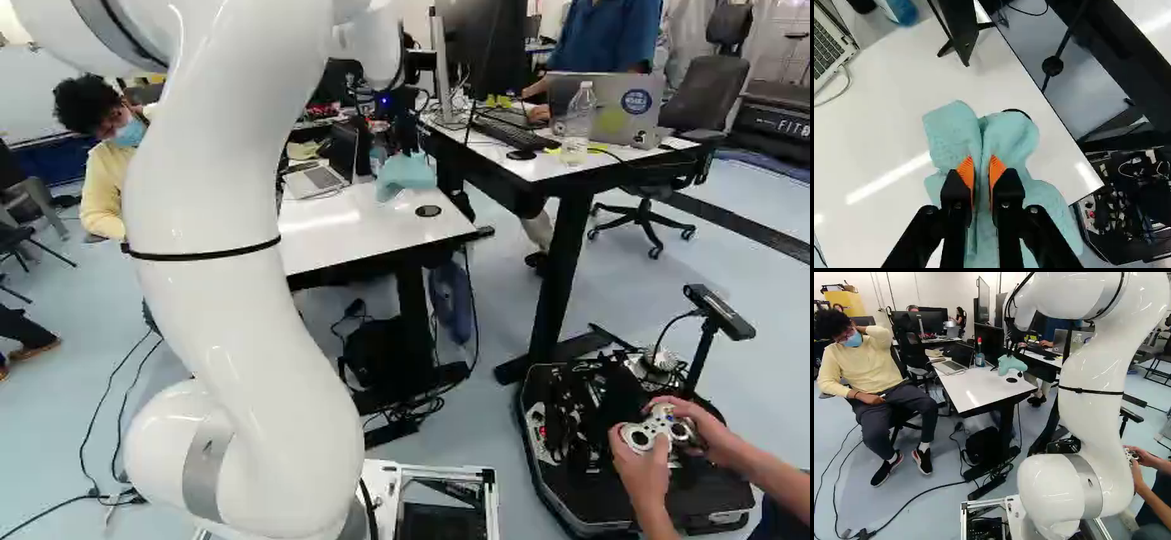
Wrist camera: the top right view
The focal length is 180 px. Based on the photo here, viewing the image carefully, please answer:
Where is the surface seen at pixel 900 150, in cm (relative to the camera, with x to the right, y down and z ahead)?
(-20.9, 3.7, 40.3)

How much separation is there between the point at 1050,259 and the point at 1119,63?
15.35 inches

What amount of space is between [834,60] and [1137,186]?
1.270 m

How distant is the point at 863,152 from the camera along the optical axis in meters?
0.404

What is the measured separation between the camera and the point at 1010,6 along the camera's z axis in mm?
1265

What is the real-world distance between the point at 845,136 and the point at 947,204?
0.427 meters

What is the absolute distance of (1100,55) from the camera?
1.301 ft

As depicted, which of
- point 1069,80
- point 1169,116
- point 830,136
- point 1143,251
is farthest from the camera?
point 1069,80

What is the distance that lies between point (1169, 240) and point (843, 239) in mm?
1342

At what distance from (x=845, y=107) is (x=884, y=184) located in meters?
0.214

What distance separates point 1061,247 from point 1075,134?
3.830 ft

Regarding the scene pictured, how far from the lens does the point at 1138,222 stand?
3.040 feet

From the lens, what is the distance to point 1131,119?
3.734ft

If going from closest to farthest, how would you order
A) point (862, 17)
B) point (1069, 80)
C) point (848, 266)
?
point (848, 266) < point (862, 17) < point (1069, 80)

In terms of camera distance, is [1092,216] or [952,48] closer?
[952,48]

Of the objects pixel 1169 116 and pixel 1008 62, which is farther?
pixel 1008 62

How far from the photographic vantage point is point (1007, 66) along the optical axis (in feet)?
1.381

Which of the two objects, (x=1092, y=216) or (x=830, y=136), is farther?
(x=1092, y=216)

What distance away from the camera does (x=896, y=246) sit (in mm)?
98

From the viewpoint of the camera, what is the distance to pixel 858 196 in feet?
1.278

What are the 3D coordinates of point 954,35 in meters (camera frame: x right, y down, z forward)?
(-0.060, -0.153, 0.282)

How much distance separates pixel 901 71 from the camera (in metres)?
0.429

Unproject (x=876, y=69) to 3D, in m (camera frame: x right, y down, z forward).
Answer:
(-0.286, -0.160, 0.432)
